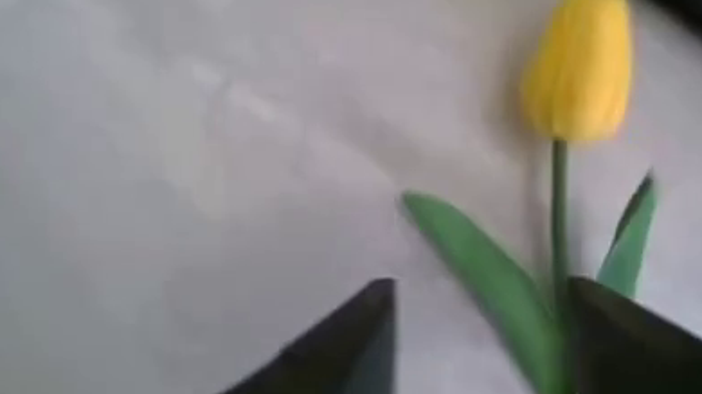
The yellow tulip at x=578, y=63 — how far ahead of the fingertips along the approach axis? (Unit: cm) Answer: 10.6 centimetres.
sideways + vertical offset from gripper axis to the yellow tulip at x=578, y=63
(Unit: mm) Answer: Right 42 millimetres and up 35 millimetres.
